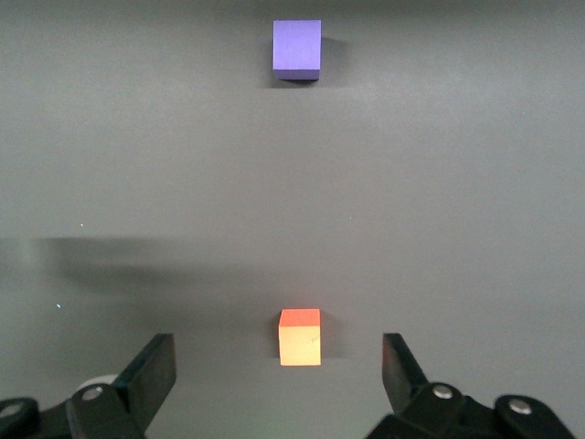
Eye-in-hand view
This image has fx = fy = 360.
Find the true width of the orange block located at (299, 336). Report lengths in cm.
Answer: 6.3cm
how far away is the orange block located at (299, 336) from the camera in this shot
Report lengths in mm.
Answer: 520mm
